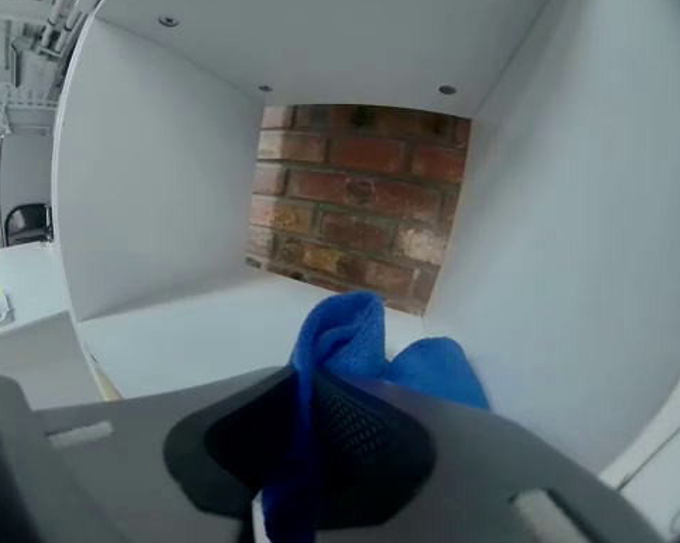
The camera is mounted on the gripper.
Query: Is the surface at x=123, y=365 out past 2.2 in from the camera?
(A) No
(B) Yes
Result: (B) Yes
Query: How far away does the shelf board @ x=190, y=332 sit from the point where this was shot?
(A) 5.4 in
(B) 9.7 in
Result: (A) 5.4 in
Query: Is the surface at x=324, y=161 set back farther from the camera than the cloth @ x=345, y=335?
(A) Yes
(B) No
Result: (A) Yes
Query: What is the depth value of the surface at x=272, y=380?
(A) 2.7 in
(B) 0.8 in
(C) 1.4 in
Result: (A) 2.7 in
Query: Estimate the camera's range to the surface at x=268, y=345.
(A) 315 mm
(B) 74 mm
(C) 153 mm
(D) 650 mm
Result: (C) 153 mm
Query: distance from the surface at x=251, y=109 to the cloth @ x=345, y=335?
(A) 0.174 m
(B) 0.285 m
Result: (B) 0.285 m
